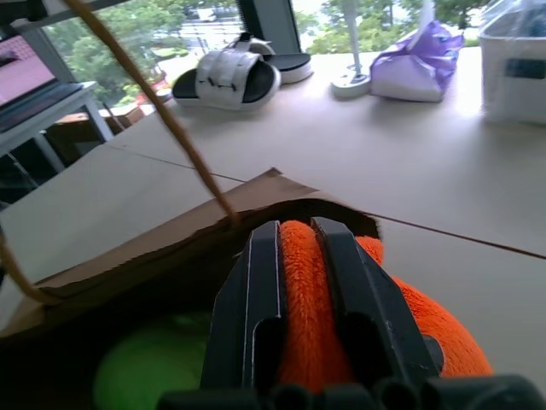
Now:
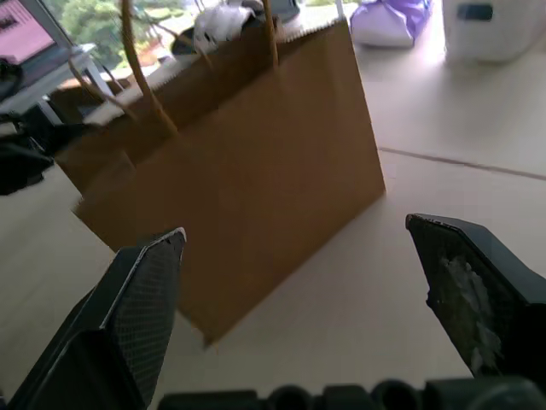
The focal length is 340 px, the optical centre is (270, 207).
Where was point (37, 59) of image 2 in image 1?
[35, 94]
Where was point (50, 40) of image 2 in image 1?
[51, 76]
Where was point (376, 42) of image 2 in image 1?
[399, 94]
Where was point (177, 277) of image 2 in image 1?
on the gripper
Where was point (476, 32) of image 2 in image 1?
[524, 90]
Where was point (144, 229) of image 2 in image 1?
hidden
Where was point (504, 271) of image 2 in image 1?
on the gripper
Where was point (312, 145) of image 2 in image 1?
hidden
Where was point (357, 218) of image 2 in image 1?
hidden
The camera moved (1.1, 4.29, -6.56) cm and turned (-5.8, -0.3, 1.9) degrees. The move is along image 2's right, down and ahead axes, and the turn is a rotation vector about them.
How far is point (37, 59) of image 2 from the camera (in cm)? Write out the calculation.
Same point in image 1: (35, 94)
Lens distortion: small
Without the rotation = (35, 94) rotated by (5.8, 0.3, -1.9) degrees = (24, 63)
Parallax in x = 24 − 37 = -13 px
Pixels from centre = 24 − 270 = -246 px
Depth = (focal length × move right − pixels from centre × move ahead) / parallax = (340 × 1.1 − (-246) × (-6.56)) / (-13) = (374 − 1613.76) / (-13) = -1239.76 / (-13) = 95.4 cm
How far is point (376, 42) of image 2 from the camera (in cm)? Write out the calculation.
Same point in image 1: (399, 94)
Lens distortion: small
Without the rotation = (399, 94) rotated by (5.8, 0.3, -1.9) degrees = (402, 50)
Parallax in x = 402 − 376 = 26 px
Pixels from centre = 402 − 270 = 132 px
Depth = (focal length × move right − pixels from centre × move ahead) / parallax = (340 × 1.1 − 132 × (-6.56)) / 26 = (374 − (-865.92)) / 26 = 1239.92 / 26 = 47.7 cm
